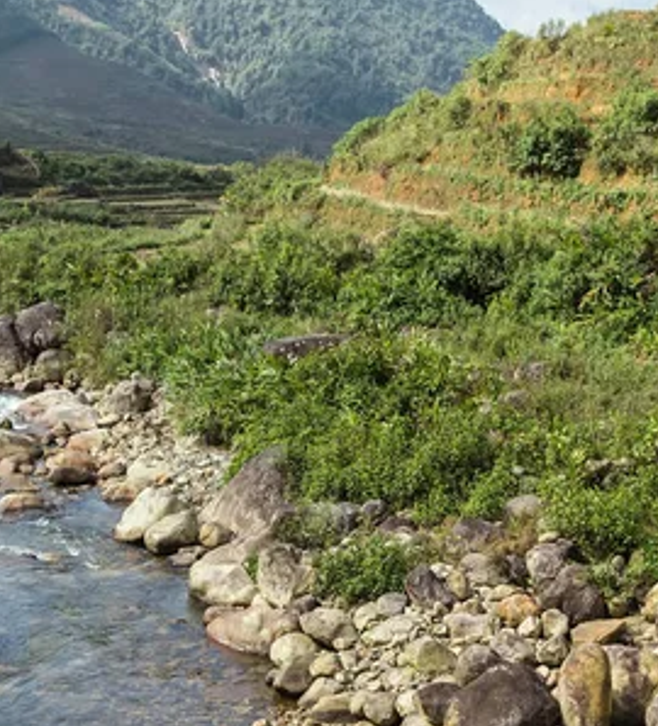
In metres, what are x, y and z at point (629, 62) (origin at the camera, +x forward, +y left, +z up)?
(38.02, -9.05, 9.00)

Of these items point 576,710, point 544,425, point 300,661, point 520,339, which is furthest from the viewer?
point 520,339

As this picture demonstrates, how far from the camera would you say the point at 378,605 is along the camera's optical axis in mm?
16161

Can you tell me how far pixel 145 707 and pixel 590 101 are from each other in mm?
28100

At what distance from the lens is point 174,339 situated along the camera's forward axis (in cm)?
3050

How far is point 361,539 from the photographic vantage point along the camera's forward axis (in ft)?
57.9

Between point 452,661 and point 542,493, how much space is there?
375cm

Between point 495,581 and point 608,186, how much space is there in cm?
2012

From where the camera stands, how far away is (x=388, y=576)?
1668cm

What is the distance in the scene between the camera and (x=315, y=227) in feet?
136

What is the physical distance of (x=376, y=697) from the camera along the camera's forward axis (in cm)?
1428

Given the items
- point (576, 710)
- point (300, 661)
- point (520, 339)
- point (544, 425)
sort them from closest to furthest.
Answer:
1. point (576, 710)
2. point (300, 661)
3. point (544, 425)
4. point (520, 339)

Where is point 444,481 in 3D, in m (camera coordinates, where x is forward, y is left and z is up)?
(18.56, -1.77, -1.81)

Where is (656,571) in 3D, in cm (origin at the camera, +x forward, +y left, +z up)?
(1544, -417, -266)

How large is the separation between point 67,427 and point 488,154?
17457 mm

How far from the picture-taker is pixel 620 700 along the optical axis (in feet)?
43.0

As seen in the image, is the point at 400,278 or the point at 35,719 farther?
the point at 400,278

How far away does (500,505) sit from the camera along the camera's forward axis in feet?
58.0

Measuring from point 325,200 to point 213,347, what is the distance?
56.8 feet

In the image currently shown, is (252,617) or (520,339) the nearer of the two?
(252,617)

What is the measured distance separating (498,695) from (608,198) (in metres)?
22.5

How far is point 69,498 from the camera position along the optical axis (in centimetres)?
2329

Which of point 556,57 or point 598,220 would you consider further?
point 556,57
